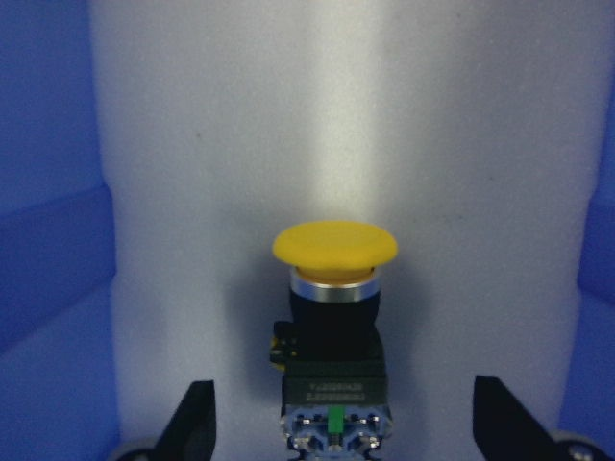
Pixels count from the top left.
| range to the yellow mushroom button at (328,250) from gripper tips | 5 centimeters. |
